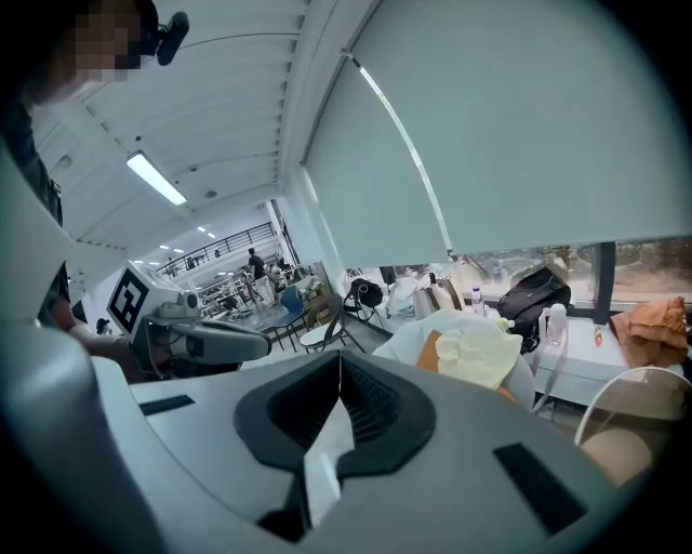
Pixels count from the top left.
[INFO] the surface at column 399, row 228 depth estimate: 1.23 m.
[INFO] lens-to-surface at column 444, row 280 distance: 1.01 m.
[INFO] the surface at column 234, row 313 to the surface at column 347, row 238 dist: 4.06 m.
[INFO] range delta the surface at column 325, row 140 minus the surface at column 400, row 282: 0.23 m.
